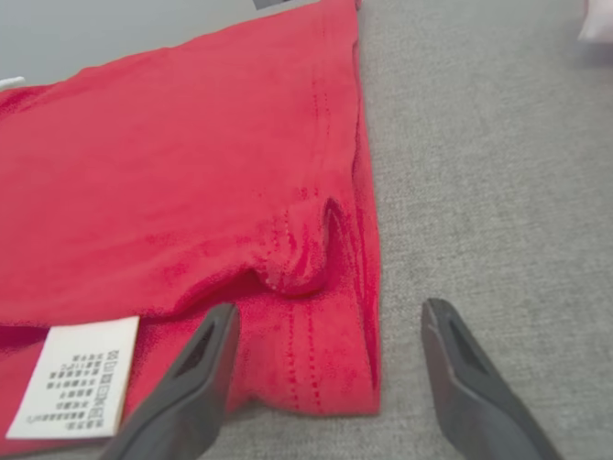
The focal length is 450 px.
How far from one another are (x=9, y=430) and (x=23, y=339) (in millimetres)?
30

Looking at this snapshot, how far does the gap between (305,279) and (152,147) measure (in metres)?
0.117

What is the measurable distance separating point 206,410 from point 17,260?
13.2 centimetres

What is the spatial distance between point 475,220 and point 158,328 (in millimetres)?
94

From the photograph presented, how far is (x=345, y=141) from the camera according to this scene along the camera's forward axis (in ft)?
0.519

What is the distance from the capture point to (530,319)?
103mm

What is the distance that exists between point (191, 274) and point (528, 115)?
0.118 m

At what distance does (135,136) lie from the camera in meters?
0.213

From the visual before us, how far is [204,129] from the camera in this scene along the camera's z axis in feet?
0.647

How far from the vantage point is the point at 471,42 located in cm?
19.0

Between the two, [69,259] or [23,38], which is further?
[23,38]

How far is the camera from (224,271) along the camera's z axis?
0.411 feet

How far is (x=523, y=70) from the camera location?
0.166 meters

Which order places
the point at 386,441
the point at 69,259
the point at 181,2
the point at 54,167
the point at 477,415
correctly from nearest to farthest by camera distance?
the point at 477,415 < the point at 386,441 < the point at 69,259 < the point at 54,167 < the point at 181,2

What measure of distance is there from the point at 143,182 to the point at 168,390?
12.1cm

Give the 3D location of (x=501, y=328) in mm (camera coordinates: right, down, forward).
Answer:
(46, 23, 103)

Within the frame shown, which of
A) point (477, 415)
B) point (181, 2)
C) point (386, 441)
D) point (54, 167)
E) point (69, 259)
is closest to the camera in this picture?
point (477, 415)

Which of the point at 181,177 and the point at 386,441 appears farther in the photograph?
the point at 181,177

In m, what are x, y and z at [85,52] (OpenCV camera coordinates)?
(-0.304, -0.242, 0.654)

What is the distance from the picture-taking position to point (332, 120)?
0.171 m

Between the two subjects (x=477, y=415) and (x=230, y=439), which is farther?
(x=230, y=439)

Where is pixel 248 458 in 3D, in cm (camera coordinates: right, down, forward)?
(-1.4, 5.4, 10.3)

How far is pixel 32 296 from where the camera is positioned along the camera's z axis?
15.6 cm
